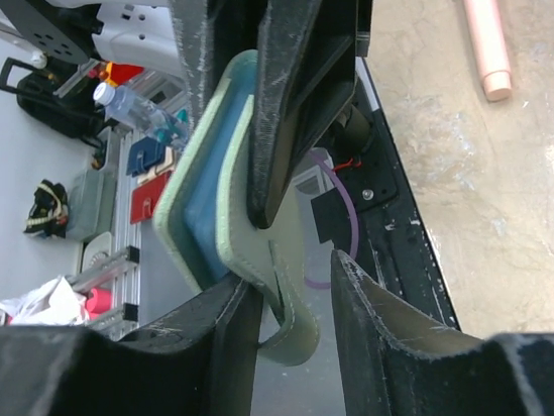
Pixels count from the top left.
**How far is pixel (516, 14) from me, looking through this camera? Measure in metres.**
About 0.439 m

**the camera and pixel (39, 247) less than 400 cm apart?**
Yes

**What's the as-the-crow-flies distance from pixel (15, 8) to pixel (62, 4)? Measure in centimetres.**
About 3.8 cm

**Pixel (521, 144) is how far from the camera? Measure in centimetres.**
About 39.1 cm

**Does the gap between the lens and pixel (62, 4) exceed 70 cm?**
No

